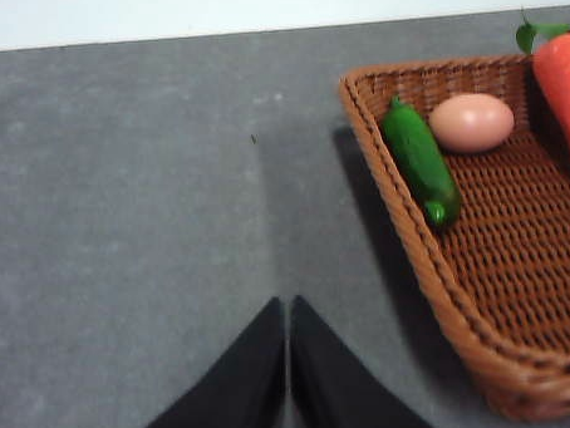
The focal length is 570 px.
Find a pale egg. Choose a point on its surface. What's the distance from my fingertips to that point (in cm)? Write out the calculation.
Where the fingertips would meet: pixel (292, 312), depth ~ 12.3 cm
Pale egg: pixel (470, 122), depth ~ 42.9 cm
Forward = object depth - fingertip depth = 42.9 - 12.3 = 30.6 cm
Right of the fingertips ~ 13.6 cm
Down from the fingertips ~ -6.9 cm
Straight-line distance = sqrt(forward**2 + right**2 + down**2) = sqrt(30.6**2 + 13.6**2 + (-6.9)**2) = 34.2 cm
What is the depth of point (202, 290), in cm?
34.8
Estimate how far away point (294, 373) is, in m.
0.110
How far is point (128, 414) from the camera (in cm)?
27.9
